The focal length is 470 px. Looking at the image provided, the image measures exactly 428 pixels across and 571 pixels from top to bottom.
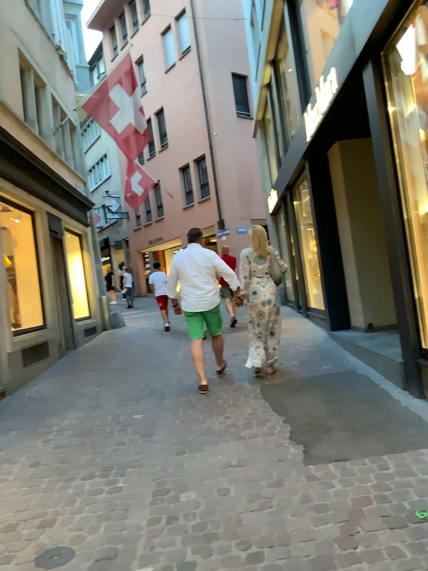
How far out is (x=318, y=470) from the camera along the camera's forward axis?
285 cm

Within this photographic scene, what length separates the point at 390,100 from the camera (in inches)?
154

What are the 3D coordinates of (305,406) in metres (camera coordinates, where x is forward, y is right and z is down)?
(4.07, 0.79, 1.09)

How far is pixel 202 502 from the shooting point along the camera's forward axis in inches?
106

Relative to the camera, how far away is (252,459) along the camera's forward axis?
3162mm

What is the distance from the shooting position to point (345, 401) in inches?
158

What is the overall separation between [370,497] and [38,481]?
2.16 meters

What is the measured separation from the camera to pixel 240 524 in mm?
2422

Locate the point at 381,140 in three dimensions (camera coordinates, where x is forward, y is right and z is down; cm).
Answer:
(395, 140, -116)

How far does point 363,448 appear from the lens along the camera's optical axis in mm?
3066

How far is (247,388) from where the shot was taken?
4.90m

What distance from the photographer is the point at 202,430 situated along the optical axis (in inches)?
152

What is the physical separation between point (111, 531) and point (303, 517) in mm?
1020

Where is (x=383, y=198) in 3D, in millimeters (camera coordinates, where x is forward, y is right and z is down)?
(3889, 1399, -663)

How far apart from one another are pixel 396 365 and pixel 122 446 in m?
2.43
